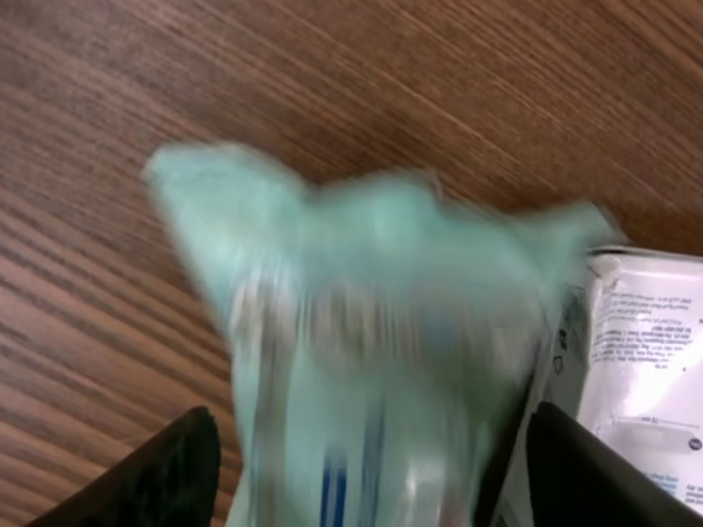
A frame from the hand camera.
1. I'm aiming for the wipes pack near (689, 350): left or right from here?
Right for the wipes pack near (689, 350).
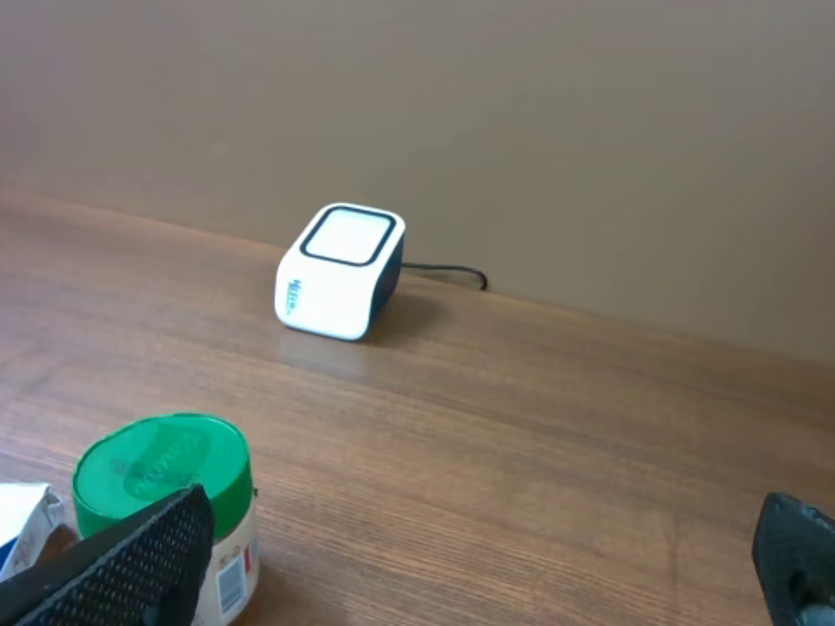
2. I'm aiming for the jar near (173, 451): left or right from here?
Left for the jar near (173, 451).
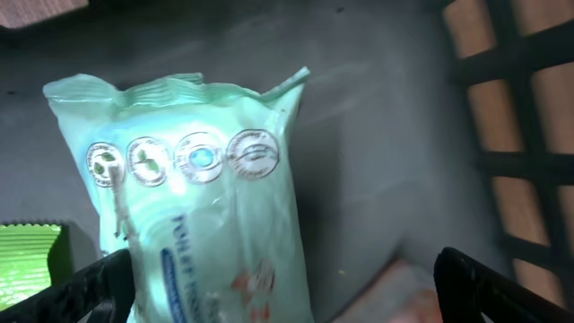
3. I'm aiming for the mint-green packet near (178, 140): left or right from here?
Left for the mint-green packet near (178, 140).
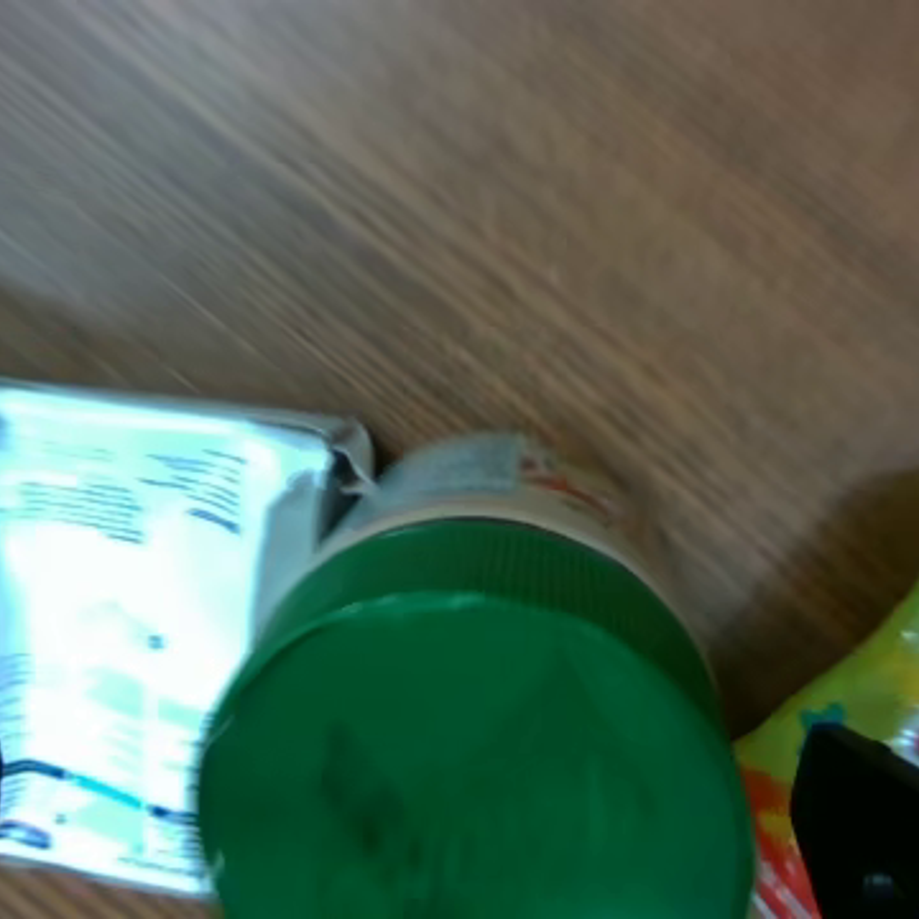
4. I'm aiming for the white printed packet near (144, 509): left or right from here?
Left for the white printed packet near (144, 509).
